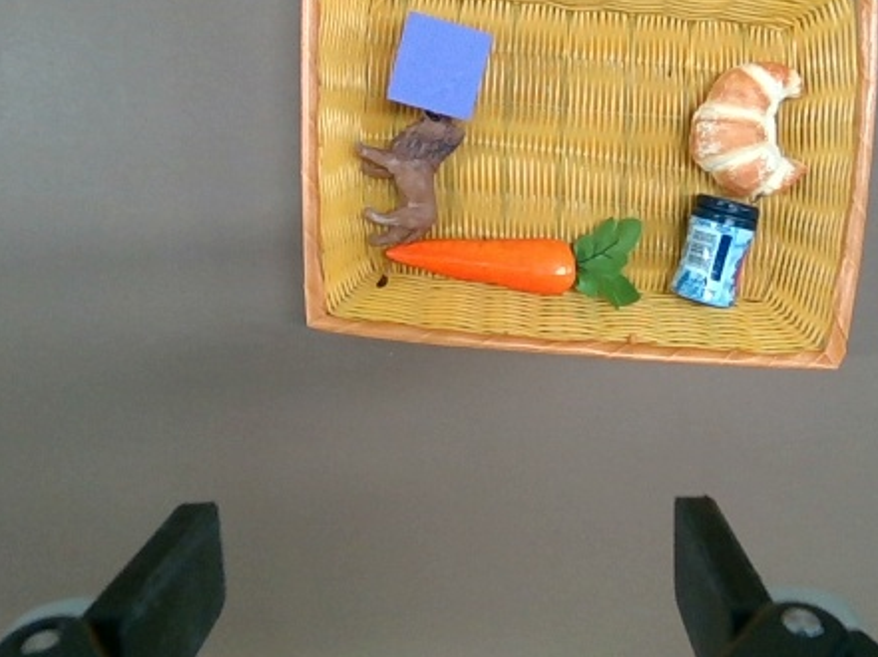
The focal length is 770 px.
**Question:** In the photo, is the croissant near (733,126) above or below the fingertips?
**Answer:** above

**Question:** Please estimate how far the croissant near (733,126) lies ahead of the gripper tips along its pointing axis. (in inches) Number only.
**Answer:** 15.6

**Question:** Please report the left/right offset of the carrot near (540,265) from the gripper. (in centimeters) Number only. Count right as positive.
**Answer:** 4.4

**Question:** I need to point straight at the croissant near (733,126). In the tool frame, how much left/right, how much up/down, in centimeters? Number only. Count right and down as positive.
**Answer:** 18.0, -8.8

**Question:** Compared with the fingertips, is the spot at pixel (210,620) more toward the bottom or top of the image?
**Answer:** bottom

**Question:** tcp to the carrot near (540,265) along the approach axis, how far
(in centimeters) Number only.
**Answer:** 41.6

